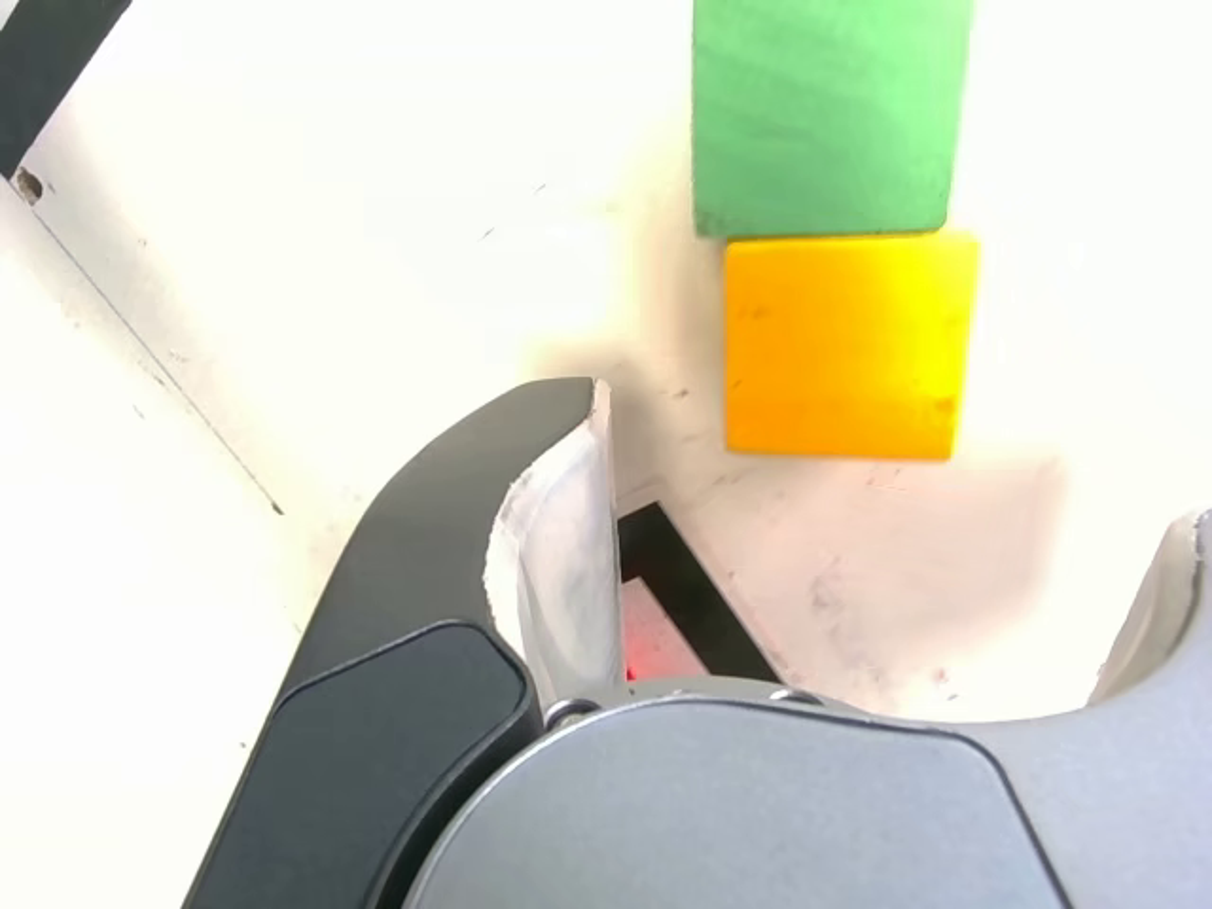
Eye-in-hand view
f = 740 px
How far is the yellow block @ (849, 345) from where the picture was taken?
12.6 cm, roughly.
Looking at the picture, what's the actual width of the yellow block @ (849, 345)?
3.9 cm or so.
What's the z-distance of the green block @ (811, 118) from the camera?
Roughly 11.3 cm from the viewpoint.
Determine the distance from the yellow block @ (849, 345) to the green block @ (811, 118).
Close to 3.7 cm.
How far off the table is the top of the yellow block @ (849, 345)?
Its top is 4.1 cm up.
